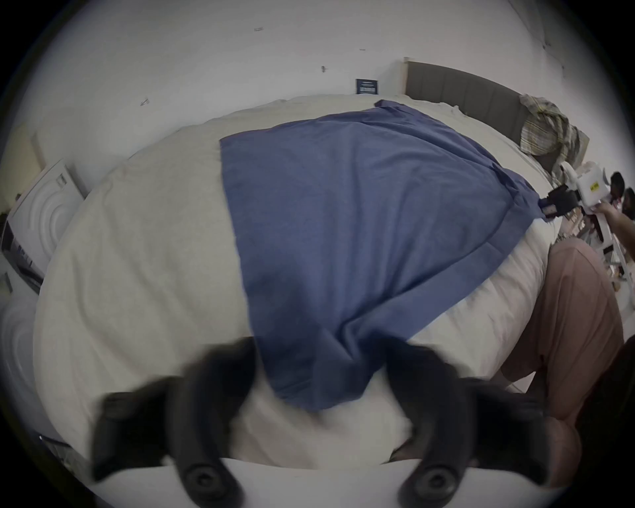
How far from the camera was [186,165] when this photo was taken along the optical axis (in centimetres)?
29.1

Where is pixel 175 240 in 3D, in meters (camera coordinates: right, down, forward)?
(-0.163, -0.016, 0.175)

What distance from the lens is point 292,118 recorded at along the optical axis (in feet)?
1.38

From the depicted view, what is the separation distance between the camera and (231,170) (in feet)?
0.81

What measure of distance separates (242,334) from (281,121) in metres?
0.49

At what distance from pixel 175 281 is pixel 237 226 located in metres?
0.08

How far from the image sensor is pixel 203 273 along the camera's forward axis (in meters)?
0.15

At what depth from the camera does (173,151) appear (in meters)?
0.38

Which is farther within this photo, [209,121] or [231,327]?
[209,121]

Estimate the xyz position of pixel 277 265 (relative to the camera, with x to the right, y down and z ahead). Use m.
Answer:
(-0.034, 0.009, 0.154)

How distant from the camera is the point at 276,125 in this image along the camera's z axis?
383 mm

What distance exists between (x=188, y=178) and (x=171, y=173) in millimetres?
82

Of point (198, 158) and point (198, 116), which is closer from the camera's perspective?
point (198, 158)

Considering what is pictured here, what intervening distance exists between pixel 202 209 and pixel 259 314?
157mm

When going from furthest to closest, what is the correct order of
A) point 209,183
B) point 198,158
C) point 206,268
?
point 198,158, point 209,183, point 206,268

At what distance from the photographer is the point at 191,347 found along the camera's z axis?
0.374 feet

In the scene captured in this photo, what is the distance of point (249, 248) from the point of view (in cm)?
16.5

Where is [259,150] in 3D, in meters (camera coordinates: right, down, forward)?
(-0.098, -0.175, 0.275)

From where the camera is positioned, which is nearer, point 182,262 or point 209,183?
point 182,262

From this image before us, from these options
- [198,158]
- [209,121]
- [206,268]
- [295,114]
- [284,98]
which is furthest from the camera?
[284,98]

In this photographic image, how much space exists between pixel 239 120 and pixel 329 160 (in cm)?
48.5

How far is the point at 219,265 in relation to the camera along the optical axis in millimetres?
156
